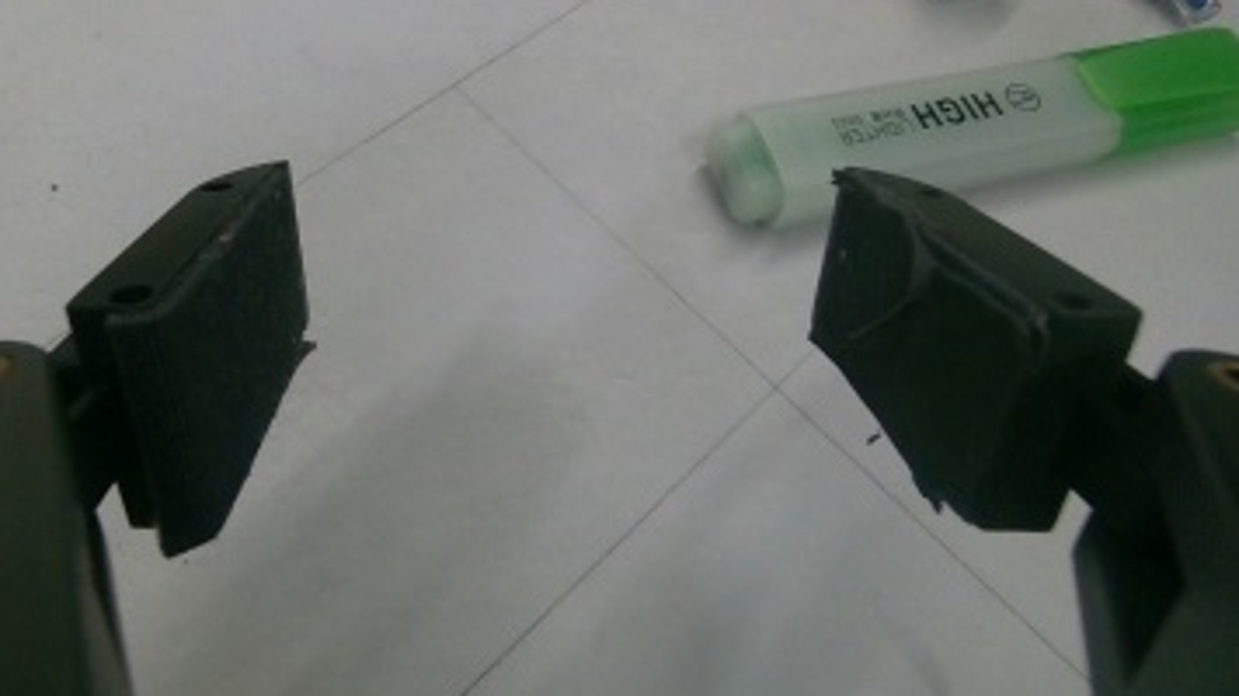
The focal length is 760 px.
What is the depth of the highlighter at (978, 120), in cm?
16.2
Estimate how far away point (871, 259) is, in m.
0.10
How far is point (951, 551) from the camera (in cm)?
12.5
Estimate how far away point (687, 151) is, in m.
0.16
